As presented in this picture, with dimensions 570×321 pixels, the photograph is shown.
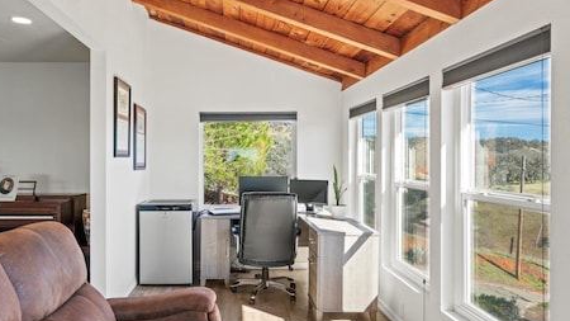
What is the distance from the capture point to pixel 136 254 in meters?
4.50

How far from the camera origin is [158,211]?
452 centimetres

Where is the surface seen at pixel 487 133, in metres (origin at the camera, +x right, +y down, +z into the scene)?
(1.16, -0.15, 2.67)

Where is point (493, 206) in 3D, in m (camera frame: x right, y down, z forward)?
(1.15, 0.26, 2.56)

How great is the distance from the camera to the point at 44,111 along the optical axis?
4675mm

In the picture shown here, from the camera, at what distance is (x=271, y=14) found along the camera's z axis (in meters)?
3.64

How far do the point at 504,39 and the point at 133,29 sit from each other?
3.43 meters

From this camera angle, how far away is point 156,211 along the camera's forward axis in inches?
178

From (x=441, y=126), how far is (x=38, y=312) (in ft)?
8.16

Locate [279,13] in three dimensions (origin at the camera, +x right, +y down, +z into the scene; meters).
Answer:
(-0.06, -1.19, 3.63)

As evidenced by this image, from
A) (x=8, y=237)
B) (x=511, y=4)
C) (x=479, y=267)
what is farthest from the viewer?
(x=479, y=267)

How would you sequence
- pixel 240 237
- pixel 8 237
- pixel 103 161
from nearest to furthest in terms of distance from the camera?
pixel 8 237, pixel 103 161, pixel 240 237

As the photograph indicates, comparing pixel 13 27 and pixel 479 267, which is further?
pixel 13 27

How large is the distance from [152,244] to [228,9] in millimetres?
2490

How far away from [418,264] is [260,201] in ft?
4.89

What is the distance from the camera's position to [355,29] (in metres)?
3.70

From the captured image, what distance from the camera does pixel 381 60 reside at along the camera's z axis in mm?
4120

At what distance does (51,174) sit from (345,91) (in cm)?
352

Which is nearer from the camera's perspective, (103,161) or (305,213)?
(103,161)

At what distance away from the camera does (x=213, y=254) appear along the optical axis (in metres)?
4.69

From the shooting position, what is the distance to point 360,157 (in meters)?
5.11

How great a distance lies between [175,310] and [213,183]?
3.30 metres
